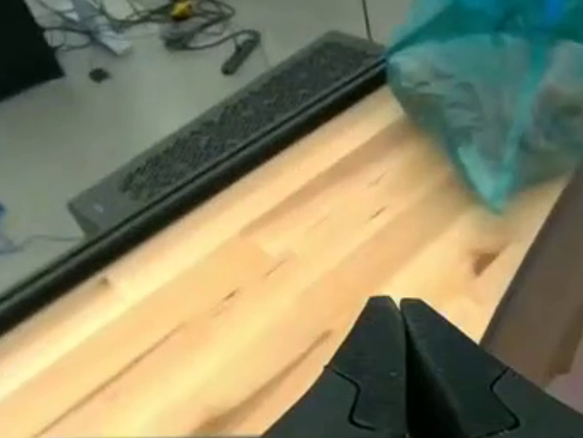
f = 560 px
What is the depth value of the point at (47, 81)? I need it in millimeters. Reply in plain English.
The range from the camera to the point at (47, 81) is 2429 mm.
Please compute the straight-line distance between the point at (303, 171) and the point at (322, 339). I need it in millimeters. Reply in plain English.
The real-world distance between the point at (303, 171) and the point at (322, 339) is approximately 177 mm.
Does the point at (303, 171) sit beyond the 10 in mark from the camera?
yes
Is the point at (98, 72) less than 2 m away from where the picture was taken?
no
